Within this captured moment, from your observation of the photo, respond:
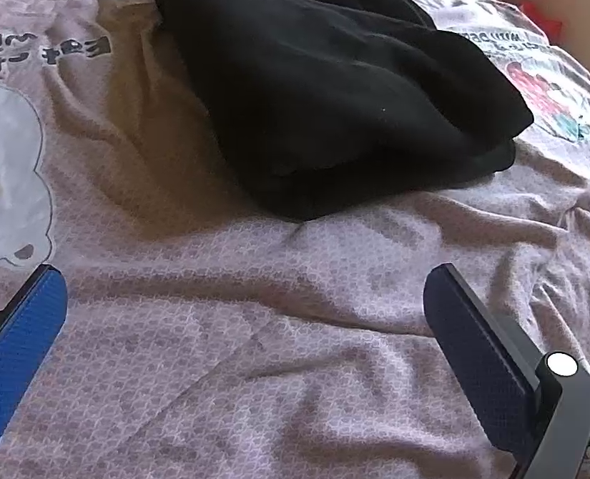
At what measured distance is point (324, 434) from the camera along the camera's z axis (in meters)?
0.17

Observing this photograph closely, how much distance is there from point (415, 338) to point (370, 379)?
0.03m

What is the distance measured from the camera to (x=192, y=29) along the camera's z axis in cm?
24.0

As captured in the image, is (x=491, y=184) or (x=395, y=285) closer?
(x=395, y=285)

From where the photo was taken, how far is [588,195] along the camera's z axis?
0.28 metres

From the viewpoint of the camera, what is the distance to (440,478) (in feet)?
0.53

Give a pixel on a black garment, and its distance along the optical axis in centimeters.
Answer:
(336, 81), 20.3 centimeters

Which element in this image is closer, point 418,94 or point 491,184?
point 418,94

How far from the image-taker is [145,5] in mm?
305

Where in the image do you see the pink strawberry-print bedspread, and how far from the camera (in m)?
(171,338), 0.167 m

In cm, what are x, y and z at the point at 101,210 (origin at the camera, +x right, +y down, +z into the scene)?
(-9.2, -1.2, 19.7)

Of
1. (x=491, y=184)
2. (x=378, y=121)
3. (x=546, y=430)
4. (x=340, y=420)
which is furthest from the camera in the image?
(x=491, y=184)

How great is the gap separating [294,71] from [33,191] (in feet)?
0.47

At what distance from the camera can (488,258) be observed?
0.24 meters

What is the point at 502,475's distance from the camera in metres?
0.17

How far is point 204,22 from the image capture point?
0.761 feet

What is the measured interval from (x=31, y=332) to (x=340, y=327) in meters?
0.13

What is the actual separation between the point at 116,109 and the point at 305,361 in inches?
6.87

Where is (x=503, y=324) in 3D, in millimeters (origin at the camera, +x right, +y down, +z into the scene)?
(46, 20, 89)
